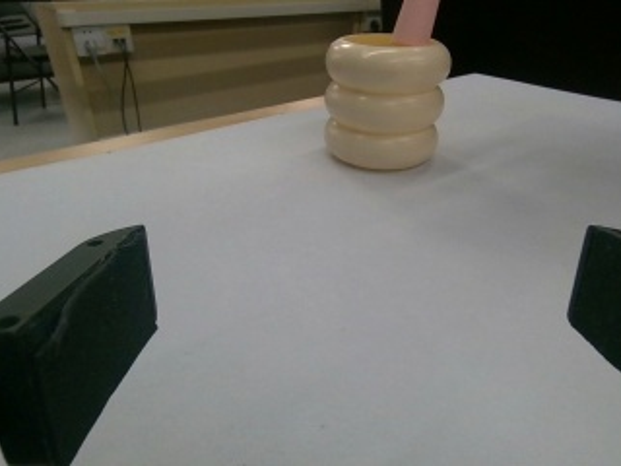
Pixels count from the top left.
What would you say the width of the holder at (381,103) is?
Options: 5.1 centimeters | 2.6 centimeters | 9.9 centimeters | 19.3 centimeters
9.9 centimeters
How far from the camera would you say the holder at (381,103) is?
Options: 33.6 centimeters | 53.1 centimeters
33.6 centimeters
